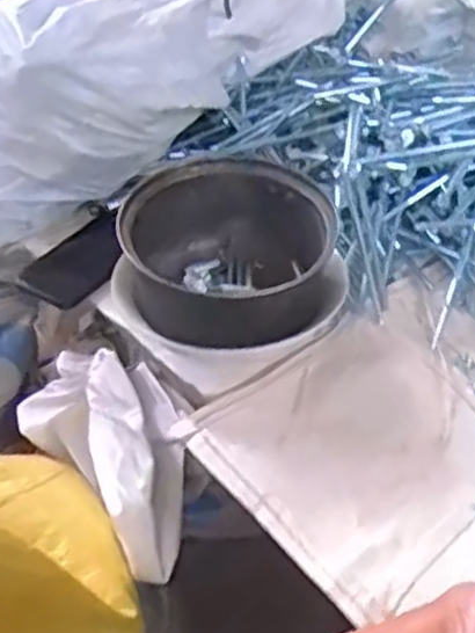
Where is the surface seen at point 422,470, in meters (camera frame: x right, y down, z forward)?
(0.133, 0.110, 0.587)

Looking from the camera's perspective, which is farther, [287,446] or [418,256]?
[418,256]

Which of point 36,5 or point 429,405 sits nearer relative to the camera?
point 429,405

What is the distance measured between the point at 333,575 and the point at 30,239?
48.9cm

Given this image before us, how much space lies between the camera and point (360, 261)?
733 millimetres

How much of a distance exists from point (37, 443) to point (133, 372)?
0.12m

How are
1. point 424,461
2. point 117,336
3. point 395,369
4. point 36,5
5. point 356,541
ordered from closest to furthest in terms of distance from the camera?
1. point 356,541
2. point 424,461
3. point 395,369
4. point 36,5
5. point 117,336

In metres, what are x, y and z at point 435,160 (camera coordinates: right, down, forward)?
(0.186, -0.147, 0.753)

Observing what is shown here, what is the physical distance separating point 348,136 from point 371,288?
5.82 inches

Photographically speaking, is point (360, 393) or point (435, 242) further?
point (435, 242)

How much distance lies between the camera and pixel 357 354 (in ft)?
2.20

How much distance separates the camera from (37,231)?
829 millimetres

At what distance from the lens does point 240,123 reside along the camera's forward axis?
2.849ft

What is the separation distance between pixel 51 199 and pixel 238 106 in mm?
238

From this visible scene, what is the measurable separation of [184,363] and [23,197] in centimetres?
26.3

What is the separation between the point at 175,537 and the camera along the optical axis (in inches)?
24.94

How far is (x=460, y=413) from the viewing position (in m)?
0.62

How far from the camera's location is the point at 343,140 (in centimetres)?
77.7

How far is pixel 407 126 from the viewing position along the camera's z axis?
2.513ft

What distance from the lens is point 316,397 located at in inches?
24.93

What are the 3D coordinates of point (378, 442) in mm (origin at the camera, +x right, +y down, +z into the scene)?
(104, 93, 602)

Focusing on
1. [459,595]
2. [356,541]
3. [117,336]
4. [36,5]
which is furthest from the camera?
[117,336]

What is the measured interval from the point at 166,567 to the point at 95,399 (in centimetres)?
14.2
